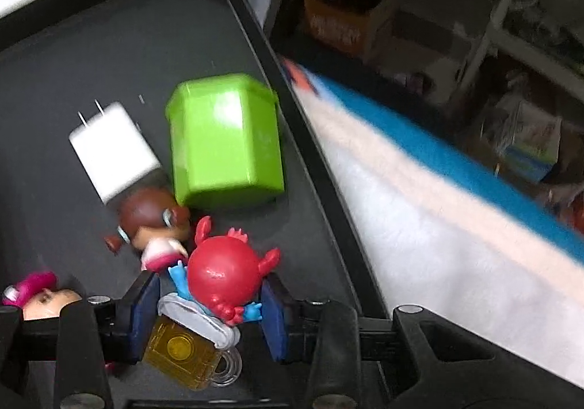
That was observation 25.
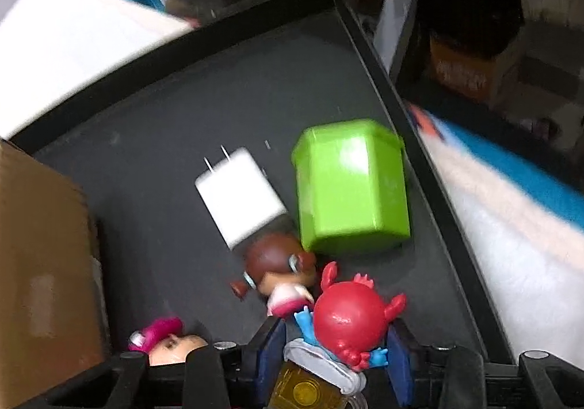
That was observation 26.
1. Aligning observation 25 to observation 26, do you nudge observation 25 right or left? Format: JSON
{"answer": "right"}
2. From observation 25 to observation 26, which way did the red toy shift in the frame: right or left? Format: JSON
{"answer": "right"}
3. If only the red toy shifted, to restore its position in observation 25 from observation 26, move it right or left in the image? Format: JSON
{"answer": "left"}
